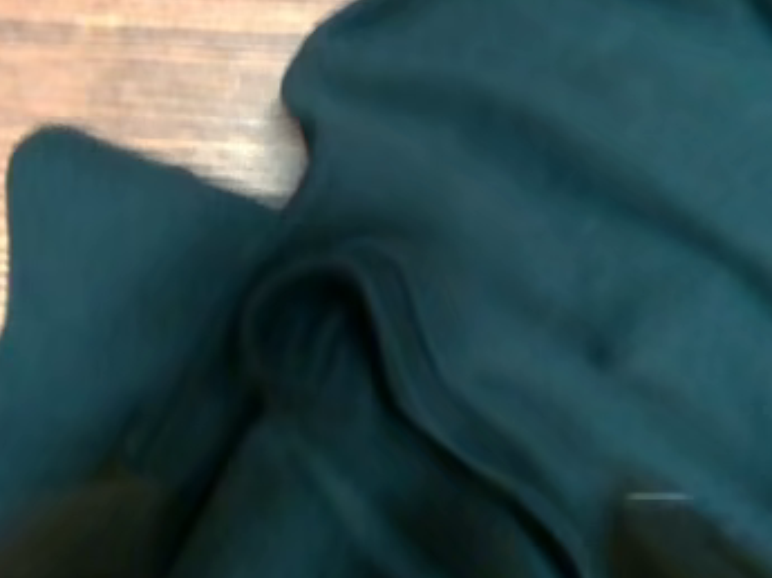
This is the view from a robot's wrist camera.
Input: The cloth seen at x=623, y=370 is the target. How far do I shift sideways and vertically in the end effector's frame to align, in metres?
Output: It's 0.067 metres to the right and 0.046 metres down in the gripper's frame.
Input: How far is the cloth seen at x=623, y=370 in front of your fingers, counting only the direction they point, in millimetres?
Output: Looks like 88 millimetres.
